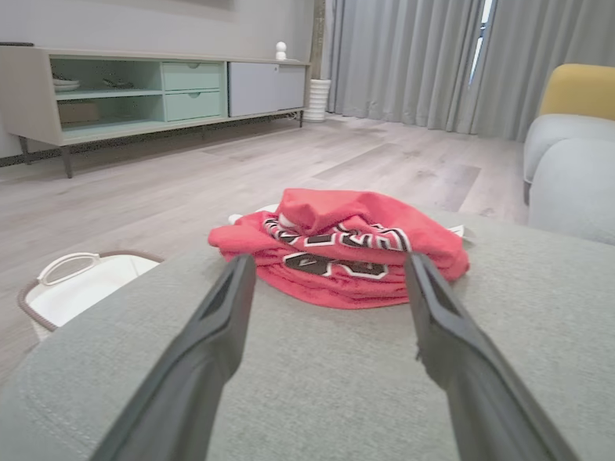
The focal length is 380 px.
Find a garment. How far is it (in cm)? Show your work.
Pixel: (340, 253)
Edge pixels: (336, 307), (341, 190)
Span in the image = √((341 − 336)² + (307 − 190)²) = 117 px
Physical span ≈ 9.7 cm
Depth = focal length × physical span ÷ span in the image = 380 × 9.7 ÷ 117 = 31.5 cm
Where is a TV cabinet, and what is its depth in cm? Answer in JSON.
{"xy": [139, 93], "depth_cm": 182.5}
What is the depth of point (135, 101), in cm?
198.7
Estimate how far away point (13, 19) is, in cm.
155.0
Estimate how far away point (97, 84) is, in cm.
185.0
